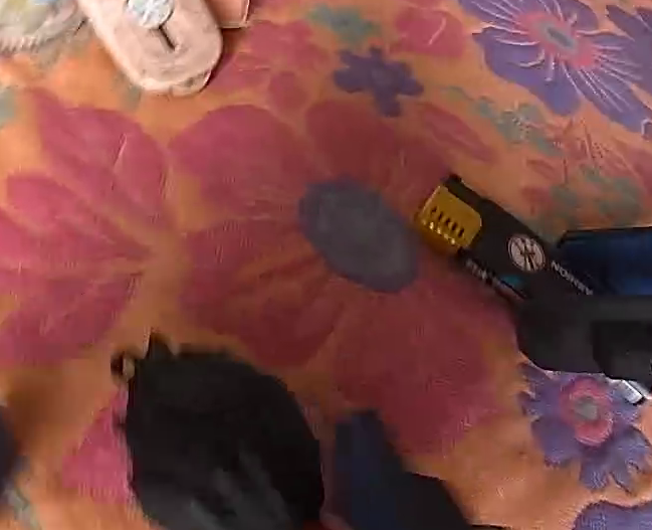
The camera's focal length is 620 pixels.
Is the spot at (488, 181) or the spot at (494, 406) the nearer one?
spot at (494, 406)
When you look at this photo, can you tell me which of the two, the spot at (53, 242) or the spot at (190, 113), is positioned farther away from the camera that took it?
spot at (190, 113)
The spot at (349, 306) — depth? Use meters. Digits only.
0.149
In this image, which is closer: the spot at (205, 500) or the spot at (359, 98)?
spot at (205, 500)
